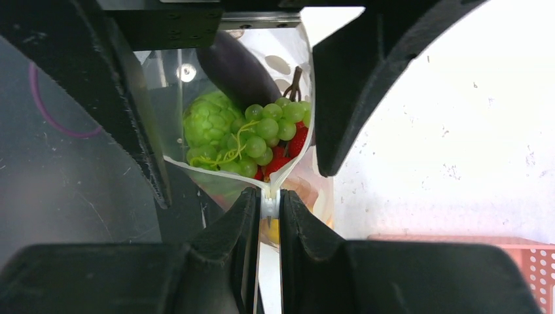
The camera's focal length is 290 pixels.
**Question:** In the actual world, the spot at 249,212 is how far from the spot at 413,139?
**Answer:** I get 44.1 cm.

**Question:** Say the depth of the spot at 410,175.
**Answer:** Estimated at 46.9 cm.

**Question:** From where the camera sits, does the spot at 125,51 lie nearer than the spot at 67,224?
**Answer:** Yes.

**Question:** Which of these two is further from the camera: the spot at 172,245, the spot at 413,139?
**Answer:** That's the spot at 413,139.

